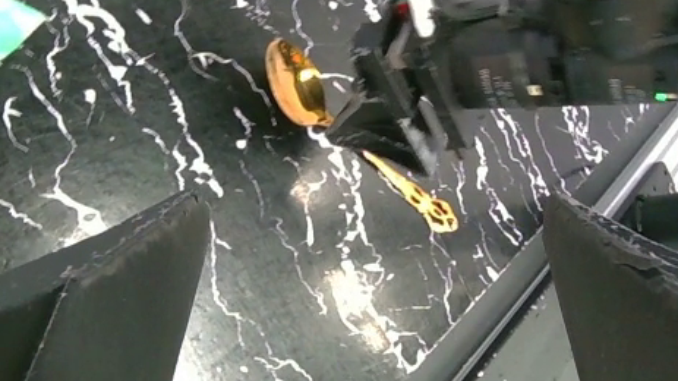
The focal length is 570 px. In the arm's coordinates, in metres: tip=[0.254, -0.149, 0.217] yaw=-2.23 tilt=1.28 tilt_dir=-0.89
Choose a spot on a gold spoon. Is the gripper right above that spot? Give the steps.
Gold spoon: at (293, 76)
Going straight down, the gripper lands at: (142, 266)
Gap right in the image ~ 0.067 m
Gap up in the image ~ 0.120 m
Image right, in the arm's axes = (cos(yaw), sin(yaw)) = (cos(-2.23), sin(-2.23)) = (-0.612, -0.790)
Image up, in the arm's axes = (-sin(yaw), cos(yaw)) = (0.790, -0.612)
Move = gap right * image right + gap up * image up = 0.067 * (-0.612, -0.790) + 0.120 * (0.790, -0.612) = (0.054, -0.126) m
Goal = tip + move = (0.254, -0.149) + (0.054, -0.126) = (0.308, -0.275) m
Distance to move = sqrt(0.054**2 + (-0.126)**2) = 0.137 m
Lined up (within 0.02 m)? 0.137 >= 0.02, so no
